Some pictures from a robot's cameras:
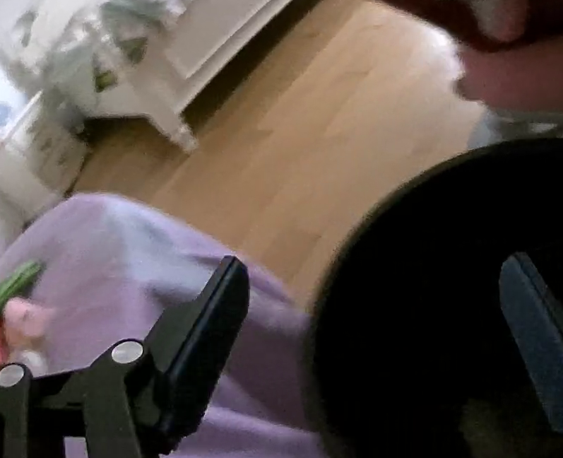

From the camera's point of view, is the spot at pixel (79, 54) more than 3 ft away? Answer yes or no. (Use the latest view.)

yes

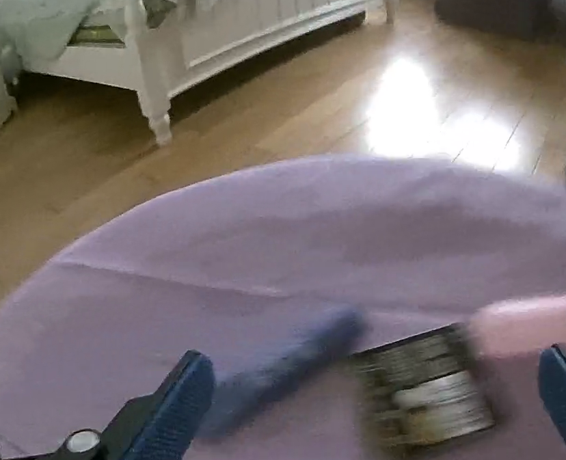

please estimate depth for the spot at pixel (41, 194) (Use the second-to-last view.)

8 ft

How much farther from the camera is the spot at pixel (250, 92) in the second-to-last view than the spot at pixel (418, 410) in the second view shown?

5 ft

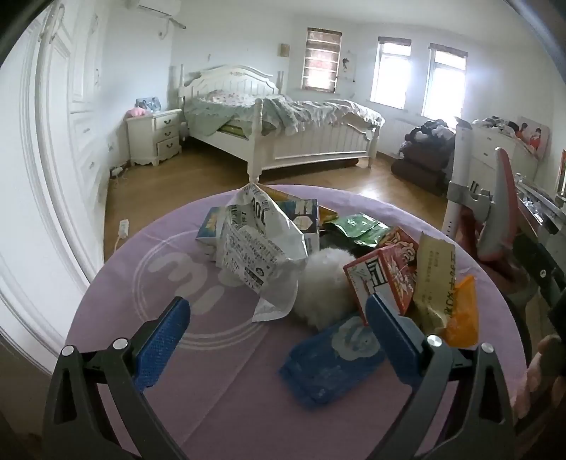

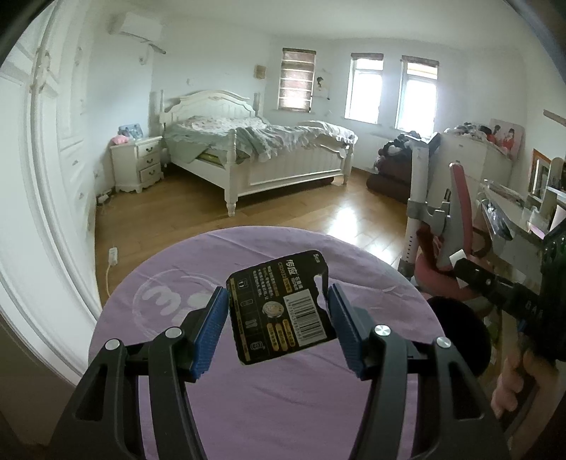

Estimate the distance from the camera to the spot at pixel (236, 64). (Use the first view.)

7 ft

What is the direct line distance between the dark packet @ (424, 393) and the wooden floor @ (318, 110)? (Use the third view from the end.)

5 ft

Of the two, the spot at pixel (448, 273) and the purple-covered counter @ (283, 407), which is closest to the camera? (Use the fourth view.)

the purple-covered counter @ (283, 407)

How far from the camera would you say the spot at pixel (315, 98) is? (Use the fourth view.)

12 ft

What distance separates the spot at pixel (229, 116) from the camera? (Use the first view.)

6 ft

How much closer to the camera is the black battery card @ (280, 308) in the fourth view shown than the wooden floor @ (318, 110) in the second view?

5 ft

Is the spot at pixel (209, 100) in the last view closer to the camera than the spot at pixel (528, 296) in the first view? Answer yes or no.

no

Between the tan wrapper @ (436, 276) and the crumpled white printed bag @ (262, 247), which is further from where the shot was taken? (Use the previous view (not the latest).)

the tan wrapper

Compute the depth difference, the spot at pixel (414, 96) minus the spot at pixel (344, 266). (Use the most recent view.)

7 ft

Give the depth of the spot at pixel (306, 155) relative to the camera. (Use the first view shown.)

4 ft

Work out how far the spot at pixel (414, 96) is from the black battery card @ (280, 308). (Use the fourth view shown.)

13 ft

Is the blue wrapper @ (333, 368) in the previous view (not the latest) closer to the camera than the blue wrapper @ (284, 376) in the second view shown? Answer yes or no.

yes

